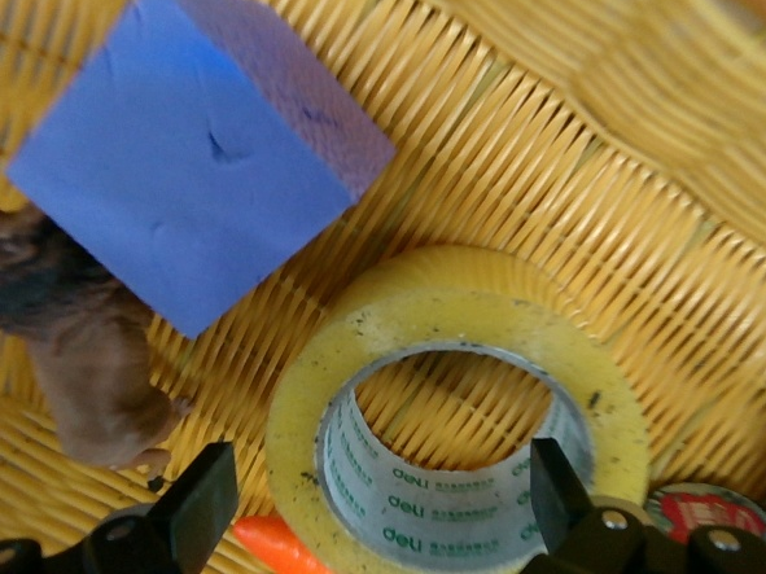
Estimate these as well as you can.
> how far left right up down to get on the tape
Report lengths in cm.
0.5 cm to the left / 2.5 cm down
> How far must the arm move sideways so the gripper is aligned with the yellow basket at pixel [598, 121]? Report lengths in cm.
6.6 cm to the right
> How far does the yellow basket lie from the point of view of this shot? Report lengths in cm.
15.2 cm
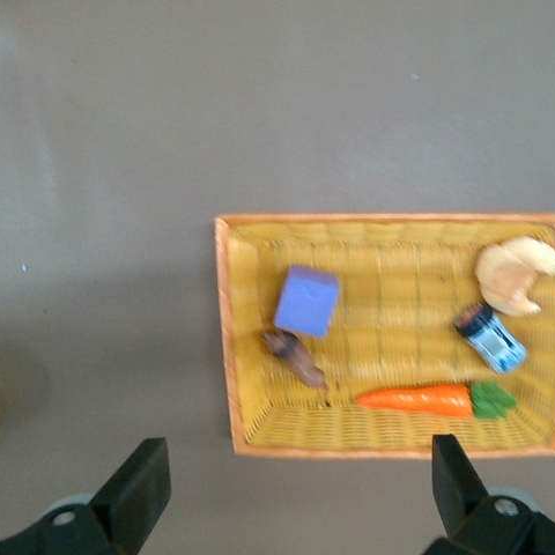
> how far left right up down to get on the yellow basket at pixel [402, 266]
Report lengths in cm.
10.3 cm to the right / 3.0 cm up
> How far does the yellow basket lie from the point of view of this shot? Report lengths in cm.
55.7 cm
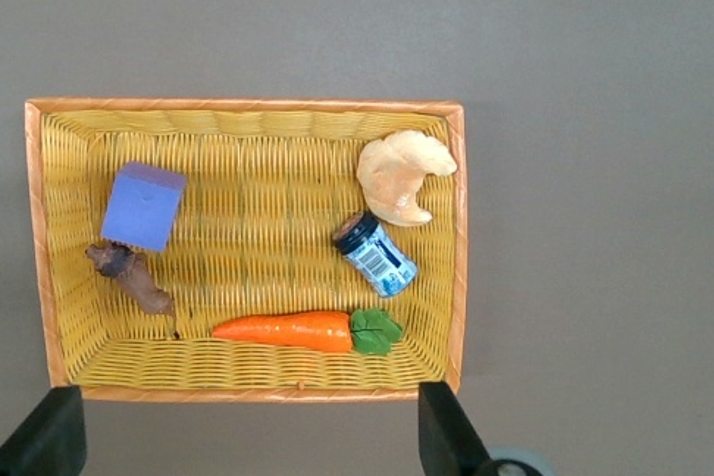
> How far does the yellow basket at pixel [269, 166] lie from the point of view of this shot? Report lengths in cm.
57.3 cm
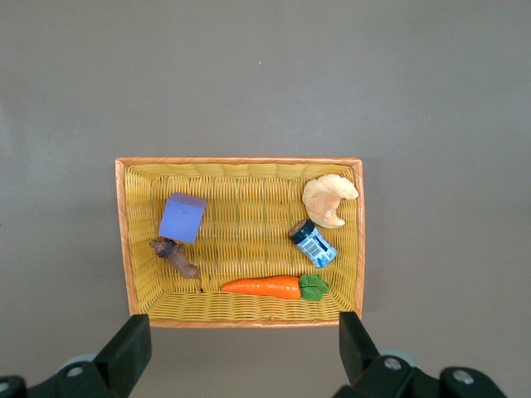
> How far does the yellow basket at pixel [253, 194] lie from the point of view of this shot? Report lengths in cm.
57.5 cm
